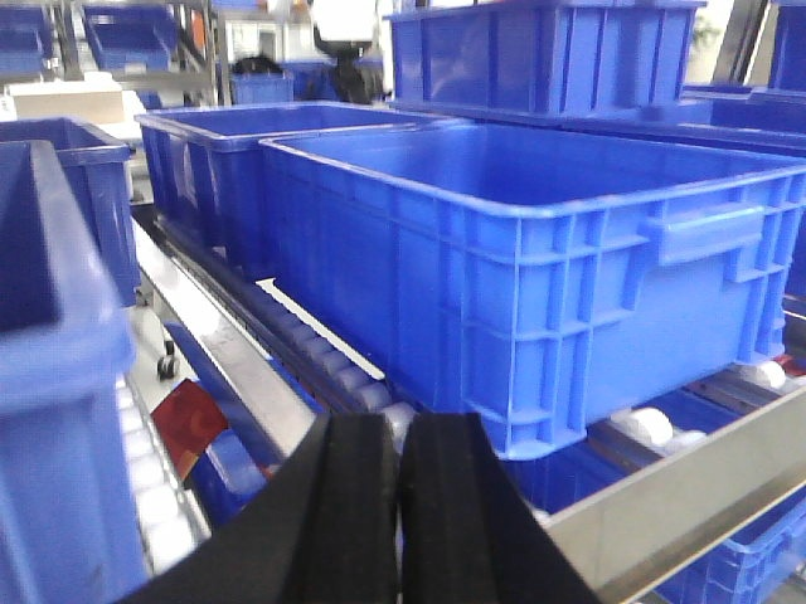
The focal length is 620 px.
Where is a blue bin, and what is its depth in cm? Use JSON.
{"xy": [508, 267], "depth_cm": 34.9}
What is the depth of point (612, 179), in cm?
63.2
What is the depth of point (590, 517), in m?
0.33
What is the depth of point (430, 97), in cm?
108.4
